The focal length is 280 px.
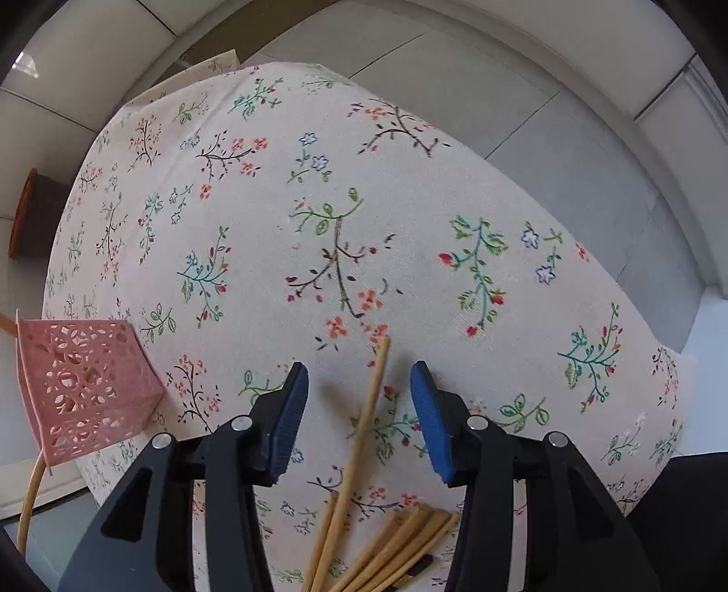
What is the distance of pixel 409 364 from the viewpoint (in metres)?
0.12

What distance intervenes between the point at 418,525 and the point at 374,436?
66 millimetres

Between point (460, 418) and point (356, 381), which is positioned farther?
point (356, 381)

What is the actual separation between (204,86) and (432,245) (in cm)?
22.3

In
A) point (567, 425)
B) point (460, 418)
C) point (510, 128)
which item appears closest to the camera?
point (460, 418)

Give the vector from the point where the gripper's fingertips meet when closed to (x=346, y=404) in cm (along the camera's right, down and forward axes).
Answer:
(-0.8, 1.4, 0.1)

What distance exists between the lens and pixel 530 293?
11.3 centimetres

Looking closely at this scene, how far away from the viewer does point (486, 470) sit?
0.191 feet

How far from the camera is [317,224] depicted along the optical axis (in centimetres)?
13.3

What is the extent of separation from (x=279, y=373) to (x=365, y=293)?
6.0 centimetres

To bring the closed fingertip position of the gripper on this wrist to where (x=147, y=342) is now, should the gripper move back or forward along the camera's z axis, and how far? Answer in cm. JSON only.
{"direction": "forward", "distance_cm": 3.0}

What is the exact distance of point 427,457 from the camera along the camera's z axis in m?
0.12

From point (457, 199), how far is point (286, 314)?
0.327 ft

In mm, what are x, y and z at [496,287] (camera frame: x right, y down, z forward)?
(62, -6, 116)

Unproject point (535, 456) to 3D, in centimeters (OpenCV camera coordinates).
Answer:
(5.3, 4.7, 6.3)

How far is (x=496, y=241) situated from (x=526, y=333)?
45mm

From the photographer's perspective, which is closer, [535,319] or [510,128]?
[535,319]

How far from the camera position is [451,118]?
37.5 centimetres

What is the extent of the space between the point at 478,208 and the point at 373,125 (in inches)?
2.76

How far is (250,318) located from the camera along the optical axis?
140mm

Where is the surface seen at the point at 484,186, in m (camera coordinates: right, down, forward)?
(0.060, -0.055, 0.117)

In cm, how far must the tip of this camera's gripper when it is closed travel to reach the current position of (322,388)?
2.0

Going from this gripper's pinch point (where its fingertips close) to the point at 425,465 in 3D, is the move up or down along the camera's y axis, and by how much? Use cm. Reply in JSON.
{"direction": "down", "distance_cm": 4.6}

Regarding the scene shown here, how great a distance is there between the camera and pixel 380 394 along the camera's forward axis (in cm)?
12.7

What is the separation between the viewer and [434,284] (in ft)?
0.40

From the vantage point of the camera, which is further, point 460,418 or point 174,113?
point 174,113

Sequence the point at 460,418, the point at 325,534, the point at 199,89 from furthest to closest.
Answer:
the point at 199,89 → the point at 325,534 → the point at 460,418
